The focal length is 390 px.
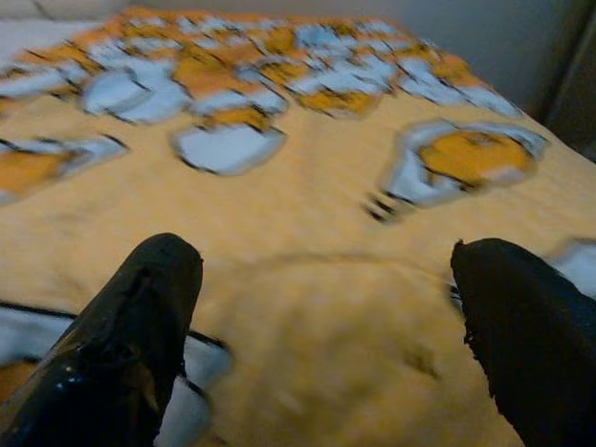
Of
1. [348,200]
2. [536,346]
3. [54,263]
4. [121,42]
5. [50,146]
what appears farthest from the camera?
[121,42]

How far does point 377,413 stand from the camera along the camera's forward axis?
0.329m

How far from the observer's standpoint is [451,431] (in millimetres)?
334

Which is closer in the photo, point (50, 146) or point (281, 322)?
point (281, 322)

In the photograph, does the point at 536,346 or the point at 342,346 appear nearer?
the point at 536,346

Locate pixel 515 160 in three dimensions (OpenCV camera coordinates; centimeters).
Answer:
(24.8, -7.2, 44.6)

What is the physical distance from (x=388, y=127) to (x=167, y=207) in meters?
0.307

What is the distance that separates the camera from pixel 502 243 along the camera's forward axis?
0.303 ft

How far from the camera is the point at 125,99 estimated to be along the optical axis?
578 millimetres

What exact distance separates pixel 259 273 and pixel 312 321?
59 mm

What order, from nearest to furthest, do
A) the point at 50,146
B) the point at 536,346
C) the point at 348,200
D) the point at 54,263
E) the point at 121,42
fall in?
the point at 536,346 < the point at 54,263 < the point at 348,200 < the point at 50,146 < the point at 121,42

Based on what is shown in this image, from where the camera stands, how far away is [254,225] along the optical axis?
361mm

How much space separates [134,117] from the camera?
52.7cm

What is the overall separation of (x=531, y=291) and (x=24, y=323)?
0.343 meters

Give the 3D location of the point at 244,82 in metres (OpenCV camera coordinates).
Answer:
(-0.093, -0.242, 0.673)

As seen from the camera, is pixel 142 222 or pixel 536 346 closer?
pixel 536 346

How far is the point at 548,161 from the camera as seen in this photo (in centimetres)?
44.9

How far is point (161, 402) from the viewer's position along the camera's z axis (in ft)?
0.238

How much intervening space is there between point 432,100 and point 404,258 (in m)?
0.379

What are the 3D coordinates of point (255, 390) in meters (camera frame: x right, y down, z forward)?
(-0.035, 0.138, 0.324)

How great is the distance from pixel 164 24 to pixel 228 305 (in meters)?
1.125

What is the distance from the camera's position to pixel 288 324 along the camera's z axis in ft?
1.049

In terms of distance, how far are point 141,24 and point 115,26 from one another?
0.073 meters
